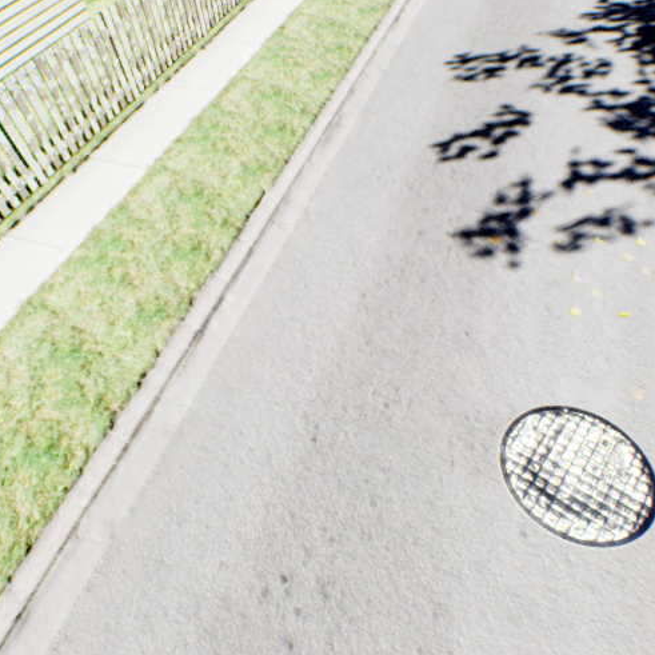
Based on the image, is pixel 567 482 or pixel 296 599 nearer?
pixel 296 599

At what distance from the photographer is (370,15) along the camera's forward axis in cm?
891

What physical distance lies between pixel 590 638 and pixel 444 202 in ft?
15.0

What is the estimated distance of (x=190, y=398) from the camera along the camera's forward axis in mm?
4040

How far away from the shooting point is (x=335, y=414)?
3.90 m

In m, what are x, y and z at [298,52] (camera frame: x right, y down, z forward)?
(-0.58, -4.97, 8.14)

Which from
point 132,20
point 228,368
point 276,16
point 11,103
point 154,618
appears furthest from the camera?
point 276,16

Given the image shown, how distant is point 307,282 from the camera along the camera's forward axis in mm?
4901

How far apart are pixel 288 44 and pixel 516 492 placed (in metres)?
8.53

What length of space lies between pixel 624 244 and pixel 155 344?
519cm

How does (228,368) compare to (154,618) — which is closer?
(154,618)

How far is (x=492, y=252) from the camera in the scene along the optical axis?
505 centimetres

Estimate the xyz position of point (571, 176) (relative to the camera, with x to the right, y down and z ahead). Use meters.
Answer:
(3.03, -1.86, 5.79)

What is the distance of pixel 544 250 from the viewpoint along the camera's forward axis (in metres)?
5.04

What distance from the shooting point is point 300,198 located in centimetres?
582

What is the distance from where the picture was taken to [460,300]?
4.65 m

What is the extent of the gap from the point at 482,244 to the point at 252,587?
13.9 feet

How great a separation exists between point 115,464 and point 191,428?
74 centimetres

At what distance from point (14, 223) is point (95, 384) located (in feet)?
10.5

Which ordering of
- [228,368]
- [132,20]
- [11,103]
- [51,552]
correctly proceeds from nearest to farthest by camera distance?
[51,552] < [228,368] < [11,103] < [132,20]

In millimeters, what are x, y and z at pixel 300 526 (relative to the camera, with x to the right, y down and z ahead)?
(-223, 1600, 3307)

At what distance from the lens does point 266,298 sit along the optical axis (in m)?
4.78

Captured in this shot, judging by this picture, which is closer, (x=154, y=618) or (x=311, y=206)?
(x=154, y=618)
